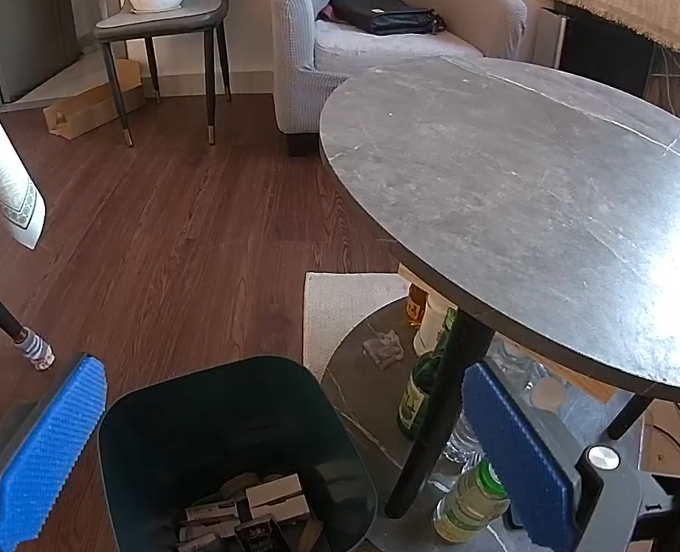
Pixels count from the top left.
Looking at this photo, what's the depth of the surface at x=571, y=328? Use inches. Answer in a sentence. Its depth is about 7.3 in.
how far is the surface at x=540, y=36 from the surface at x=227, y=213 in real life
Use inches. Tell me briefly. Close to 55.1 in.
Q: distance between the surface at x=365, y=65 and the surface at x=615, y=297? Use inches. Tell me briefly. About 41.4 in apart.
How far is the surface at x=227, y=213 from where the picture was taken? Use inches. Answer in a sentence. The depth is 43.8 in.
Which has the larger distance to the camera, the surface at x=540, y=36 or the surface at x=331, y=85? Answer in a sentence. The surface at x=540, y=36 is the farther one.
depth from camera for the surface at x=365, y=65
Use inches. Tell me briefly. Maybe 42.9 in.
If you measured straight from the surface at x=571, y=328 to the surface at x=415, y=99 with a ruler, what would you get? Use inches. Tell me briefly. 10.2 in
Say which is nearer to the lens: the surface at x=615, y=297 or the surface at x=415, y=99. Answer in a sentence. The closer one is the surface at x=615, y=297.
